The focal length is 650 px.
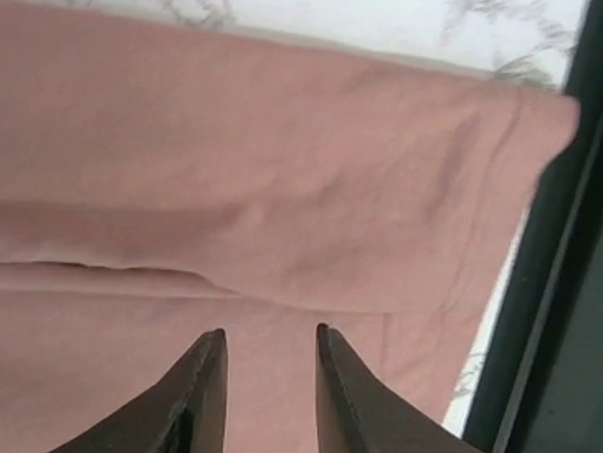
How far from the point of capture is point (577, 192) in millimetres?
276

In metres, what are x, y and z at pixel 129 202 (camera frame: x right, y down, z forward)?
(-0.061, -0.008, 0.228)

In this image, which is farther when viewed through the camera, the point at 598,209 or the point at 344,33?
the point at 598,209

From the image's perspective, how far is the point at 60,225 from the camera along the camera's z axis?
8.86 inches

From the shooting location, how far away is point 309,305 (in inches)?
10.35

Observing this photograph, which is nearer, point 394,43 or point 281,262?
point 394,43

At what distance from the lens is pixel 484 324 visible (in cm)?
29.1

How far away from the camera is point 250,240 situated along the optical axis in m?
0.245

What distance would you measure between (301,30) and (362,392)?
0.490ft

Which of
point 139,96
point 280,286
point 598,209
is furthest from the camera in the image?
point 598,209

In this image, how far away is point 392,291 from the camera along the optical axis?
0.878 ft

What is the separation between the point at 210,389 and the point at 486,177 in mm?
172

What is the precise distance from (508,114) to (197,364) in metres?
0.166

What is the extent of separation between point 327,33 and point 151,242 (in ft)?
0.316

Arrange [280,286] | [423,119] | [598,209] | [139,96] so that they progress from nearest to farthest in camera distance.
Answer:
[139,96] < [423,119] < [280,286] < [598,209]

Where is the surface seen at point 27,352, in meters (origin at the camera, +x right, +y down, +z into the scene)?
(-0.105, 0.048, 0.241)

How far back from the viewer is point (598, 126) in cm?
26.6

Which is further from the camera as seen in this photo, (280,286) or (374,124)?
(280,286)

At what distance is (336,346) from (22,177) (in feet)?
0.454

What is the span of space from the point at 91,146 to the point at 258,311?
91mm

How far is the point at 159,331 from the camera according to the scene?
0.825 feet

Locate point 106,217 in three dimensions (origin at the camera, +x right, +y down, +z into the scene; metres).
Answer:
(-0.069, -0.003, 0.228)

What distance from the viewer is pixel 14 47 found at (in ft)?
0.655
